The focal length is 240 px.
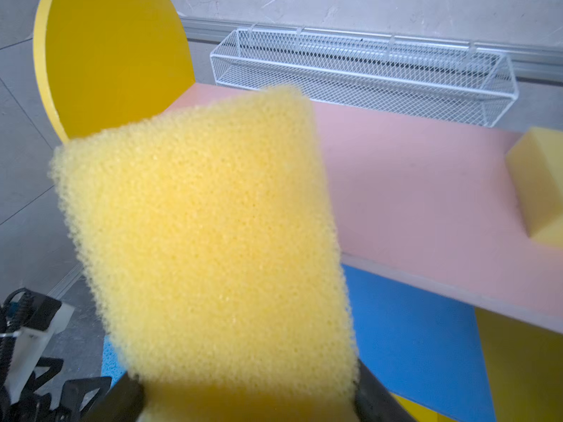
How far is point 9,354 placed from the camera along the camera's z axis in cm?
20.1

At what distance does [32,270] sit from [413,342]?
82.4 centimetres

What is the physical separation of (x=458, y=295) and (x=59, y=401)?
1.224ft

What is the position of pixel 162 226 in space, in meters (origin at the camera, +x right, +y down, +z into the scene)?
(-0.031, 0.004, 0.059)

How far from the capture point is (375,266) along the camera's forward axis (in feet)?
0.57

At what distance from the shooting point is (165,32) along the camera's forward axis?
0.832 ft

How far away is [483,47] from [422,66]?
72 millimetres

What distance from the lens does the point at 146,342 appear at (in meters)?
0.06

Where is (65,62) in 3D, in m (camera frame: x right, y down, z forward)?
(-0.161, -0.104, 0.159)

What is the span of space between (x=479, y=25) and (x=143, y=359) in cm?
53.9

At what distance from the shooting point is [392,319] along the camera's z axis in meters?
0.42

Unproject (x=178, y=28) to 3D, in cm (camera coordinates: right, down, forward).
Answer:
(-12.4, -20.3, 27.1)

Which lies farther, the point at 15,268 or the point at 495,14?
the point at 15,268

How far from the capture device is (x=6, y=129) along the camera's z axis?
41.1cm

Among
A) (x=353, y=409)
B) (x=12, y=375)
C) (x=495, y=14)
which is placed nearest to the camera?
(x=353, y=409)

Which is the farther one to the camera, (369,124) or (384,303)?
(384,303)

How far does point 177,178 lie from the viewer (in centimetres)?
5.8

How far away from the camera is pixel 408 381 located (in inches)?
14.31

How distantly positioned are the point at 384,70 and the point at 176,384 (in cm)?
50.6

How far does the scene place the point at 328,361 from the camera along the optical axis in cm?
7.0

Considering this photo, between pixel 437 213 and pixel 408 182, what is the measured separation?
0.114 feet

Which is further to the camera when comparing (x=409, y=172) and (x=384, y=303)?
(x=384, y=303)

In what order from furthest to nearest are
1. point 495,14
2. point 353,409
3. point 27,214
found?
point 27,214 → point 495,14 → point 353,409
